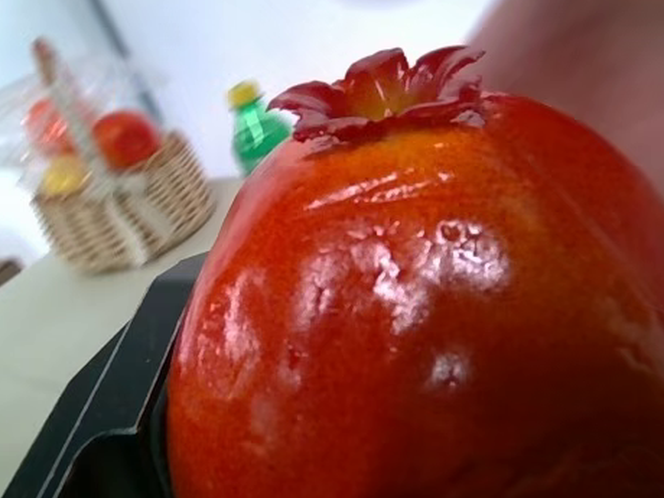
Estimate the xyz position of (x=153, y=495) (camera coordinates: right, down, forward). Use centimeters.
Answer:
(-1.9, 2.7, 6.2)

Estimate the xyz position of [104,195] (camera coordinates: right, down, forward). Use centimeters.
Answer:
(-23.4, -5.5, 58.7)

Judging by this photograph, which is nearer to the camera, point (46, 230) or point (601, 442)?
point (601, 442)

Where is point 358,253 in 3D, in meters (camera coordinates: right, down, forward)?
(0.003, 0.000, 0.055)

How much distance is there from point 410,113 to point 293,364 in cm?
3.0

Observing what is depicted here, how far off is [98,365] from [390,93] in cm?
4.7

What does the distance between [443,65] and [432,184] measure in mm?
23

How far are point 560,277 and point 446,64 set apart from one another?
33 mm

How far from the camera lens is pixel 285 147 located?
69 mm

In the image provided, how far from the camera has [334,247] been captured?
56 mm

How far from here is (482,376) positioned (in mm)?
52

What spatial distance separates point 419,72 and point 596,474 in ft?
0.161

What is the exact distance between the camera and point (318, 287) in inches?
2.15

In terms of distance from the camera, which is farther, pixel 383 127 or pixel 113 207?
pixel 113 207

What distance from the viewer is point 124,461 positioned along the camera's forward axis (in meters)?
0.059

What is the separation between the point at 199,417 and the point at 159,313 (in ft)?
0.059

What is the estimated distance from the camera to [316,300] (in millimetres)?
54

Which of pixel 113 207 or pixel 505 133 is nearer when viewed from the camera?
pixel 505 133

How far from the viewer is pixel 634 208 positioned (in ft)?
0.200

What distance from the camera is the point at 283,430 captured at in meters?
0.054

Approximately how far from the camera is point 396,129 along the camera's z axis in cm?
6.3
